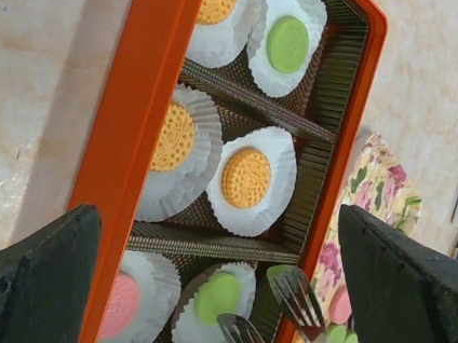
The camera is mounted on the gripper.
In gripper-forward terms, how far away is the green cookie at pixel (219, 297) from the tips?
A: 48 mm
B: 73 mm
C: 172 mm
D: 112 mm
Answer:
B
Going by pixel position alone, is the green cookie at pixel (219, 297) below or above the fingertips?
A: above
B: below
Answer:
B
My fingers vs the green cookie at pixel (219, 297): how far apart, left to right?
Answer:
2 mm right
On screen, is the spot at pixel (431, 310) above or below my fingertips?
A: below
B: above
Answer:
A
